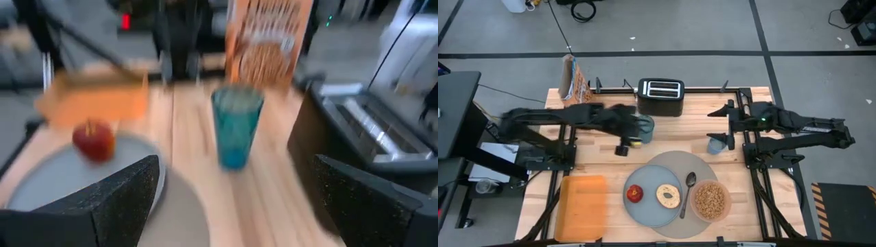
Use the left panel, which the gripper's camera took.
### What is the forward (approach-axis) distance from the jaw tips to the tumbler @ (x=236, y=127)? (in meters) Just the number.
0.258

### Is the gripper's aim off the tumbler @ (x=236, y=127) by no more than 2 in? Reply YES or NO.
NO

